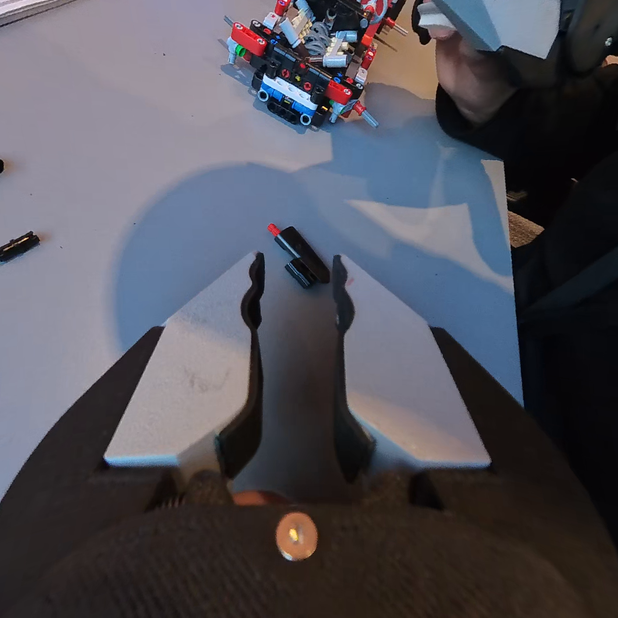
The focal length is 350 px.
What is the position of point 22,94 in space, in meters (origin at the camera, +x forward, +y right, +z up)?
(0.167, -0.144, 0.108)

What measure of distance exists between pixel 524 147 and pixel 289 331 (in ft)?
0.982

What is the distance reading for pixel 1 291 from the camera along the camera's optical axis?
13.3 centimetres

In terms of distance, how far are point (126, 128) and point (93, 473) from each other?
18.8 centimetres

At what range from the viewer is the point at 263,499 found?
5.67 inches

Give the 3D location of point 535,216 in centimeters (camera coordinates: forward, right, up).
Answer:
(41.4, 26.4, 10.9)

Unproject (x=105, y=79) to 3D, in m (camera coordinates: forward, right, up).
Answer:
(0.192, -0.117, 0.132)

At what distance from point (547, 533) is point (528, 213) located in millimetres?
443

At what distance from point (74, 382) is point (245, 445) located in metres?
0.095

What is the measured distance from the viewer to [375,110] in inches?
11.50

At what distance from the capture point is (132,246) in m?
0.162

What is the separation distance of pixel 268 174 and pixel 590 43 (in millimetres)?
198

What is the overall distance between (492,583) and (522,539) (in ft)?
0.037

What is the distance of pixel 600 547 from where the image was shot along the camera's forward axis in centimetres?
5.5

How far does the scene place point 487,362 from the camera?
0.226 meters

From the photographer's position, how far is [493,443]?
0.226ft

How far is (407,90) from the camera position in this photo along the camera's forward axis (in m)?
0.327

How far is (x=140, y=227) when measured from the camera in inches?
6.57
